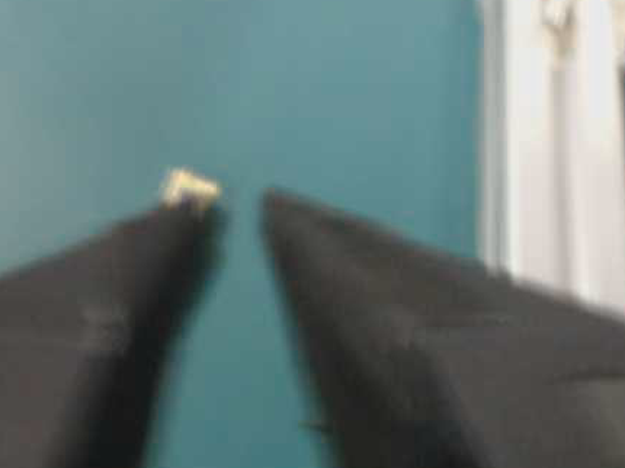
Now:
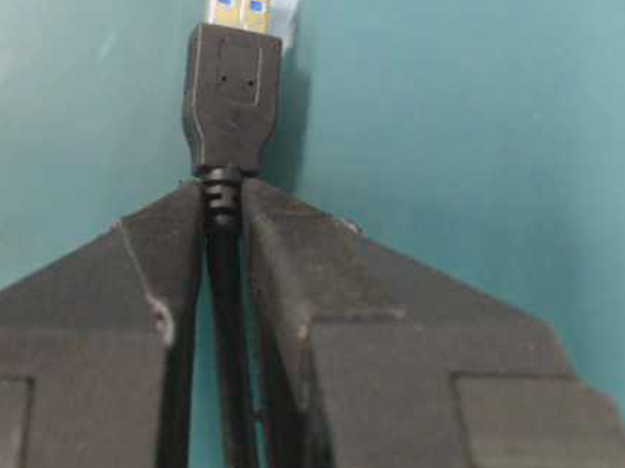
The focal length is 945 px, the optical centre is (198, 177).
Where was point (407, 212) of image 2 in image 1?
[250, 441]
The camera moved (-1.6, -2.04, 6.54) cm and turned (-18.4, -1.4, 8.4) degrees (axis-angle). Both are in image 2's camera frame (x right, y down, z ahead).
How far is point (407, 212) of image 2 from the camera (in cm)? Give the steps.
Match in image 1: (250, 441)
Lens distortion: small
With the camera's turn undone = (250, 441) rotated by (18.4, 1.4, -8.4) degrees = (286, 120)
Shift in x = 286 - 407 = -121 px
Pixels from centre = 286 - 198 = 88 px
Depth = (focal length * move right - pixels from centre * move ahead) / shift = (945 * (-1.6) - 88 * 6.54) / (-121) = (-1512 - 575.52) / (-121) = -2087.52 / (-121) = 17.3 cm
